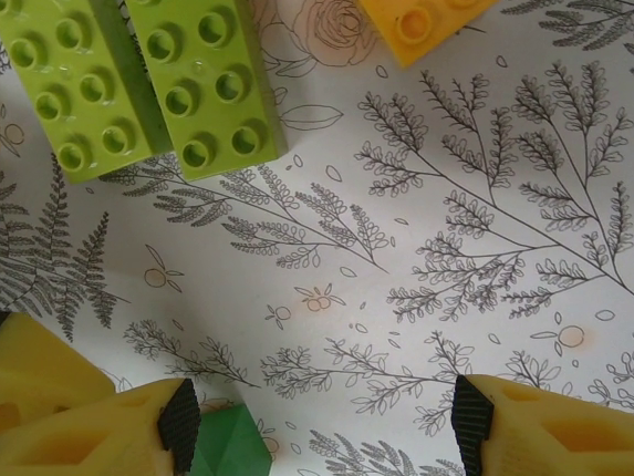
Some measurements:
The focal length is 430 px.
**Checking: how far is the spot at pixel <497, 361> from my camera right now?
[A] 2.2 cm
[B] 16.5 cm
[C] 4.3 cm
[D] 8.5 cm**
[B]

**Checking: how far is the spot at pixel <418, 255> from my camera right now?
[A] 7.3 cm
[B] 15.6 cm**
[B]

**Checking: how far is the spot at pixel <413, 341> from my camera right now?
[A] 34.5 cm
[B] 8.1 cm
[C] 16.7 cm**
[C]

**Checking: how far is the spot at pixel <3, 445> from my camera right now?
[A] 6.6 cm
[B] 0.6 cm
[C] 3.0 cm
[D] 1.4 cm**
[A]

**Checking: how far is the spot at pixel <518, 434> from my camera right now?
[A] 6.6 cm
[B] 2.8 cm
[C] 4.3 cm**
[A]

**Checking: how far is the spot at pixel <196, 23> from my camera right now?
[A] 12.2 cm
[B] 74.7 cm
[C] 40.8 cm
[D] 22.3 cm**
[A]

